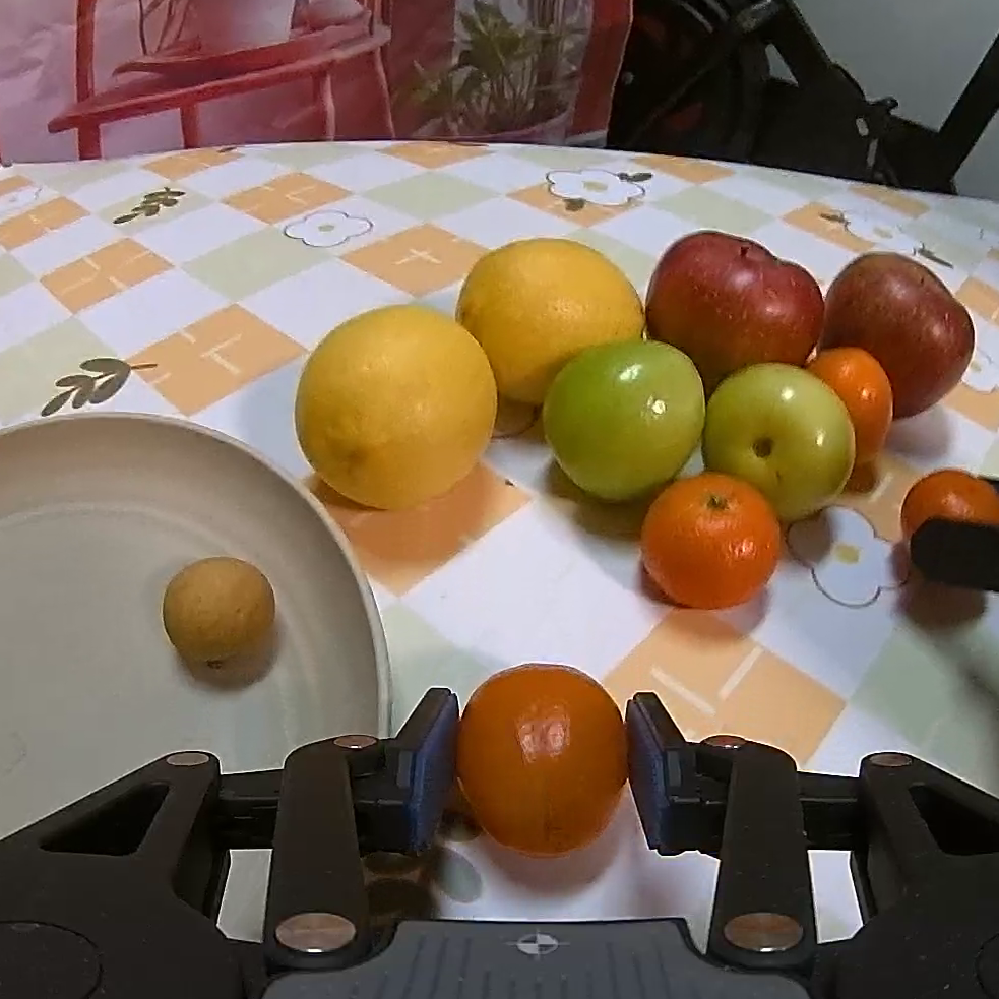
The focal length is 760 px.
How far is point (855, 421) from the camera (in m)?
0.24
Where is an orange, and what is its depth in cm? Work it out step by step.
Pixel: (708, 542)
Edge pixels: (641, 540), (782, 540)
Apparent size = 782 - 641 = 141 px
Actual size ~ 3.8 cm
Distance = focal length * actual size / apparent size = 760 * 3.8 / 141 = 20.5 cm
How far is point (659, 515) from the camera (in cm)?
20.1
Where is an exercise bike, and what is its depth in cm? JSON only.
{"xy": [697, 87], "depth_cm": 119.2}
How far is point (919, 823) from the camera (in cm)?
7.5
